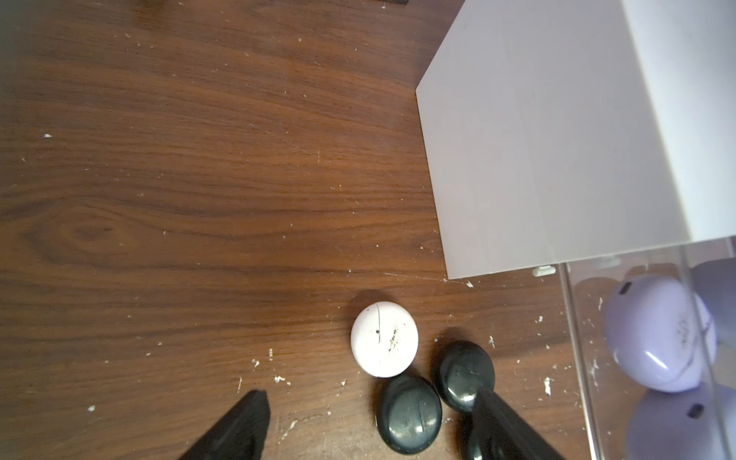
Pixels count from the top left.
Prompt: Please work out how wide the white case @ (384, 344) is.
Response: 5 cm

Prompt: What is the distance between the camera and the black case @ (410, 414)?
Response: 17 cm

